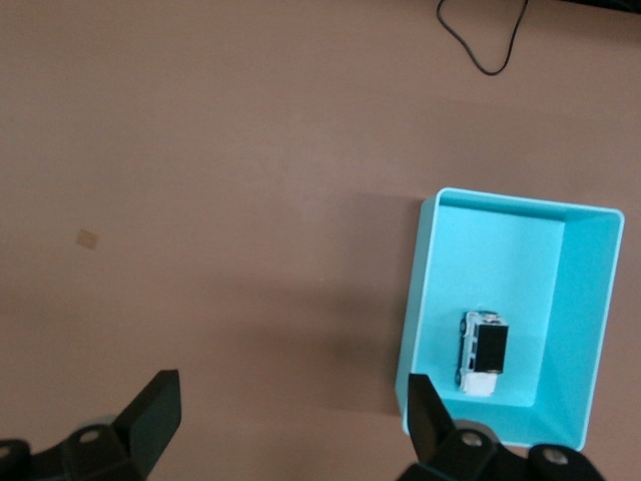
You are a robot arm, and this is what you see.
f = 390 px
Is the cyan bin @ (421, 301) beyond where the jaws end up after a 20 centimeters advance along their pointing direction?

Yes

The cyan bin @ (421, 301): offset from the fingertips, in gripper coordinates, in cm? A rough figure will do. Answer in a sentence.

Move the gripper 14 centimeters to the right, 5 centimeters down and 32 centimeters forward.

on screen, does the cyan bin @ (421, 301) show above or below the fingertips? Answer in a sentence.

In the photo, the cyan bin @ (421, 301) is above the fingertips.

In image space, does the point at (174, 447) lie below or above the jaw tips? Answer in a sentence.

In the picture, the point at (174, 447) is below the jaw tips.

